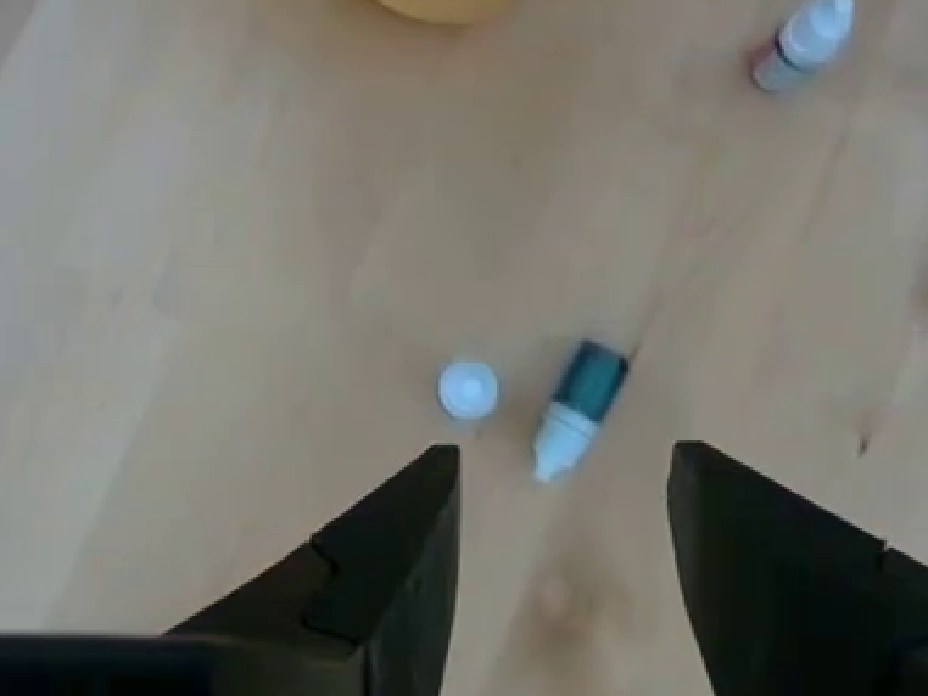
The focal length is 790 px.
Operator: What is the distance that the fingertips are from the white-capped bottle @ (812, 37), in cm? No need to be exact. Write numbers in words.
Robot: Twenty-one centimetres
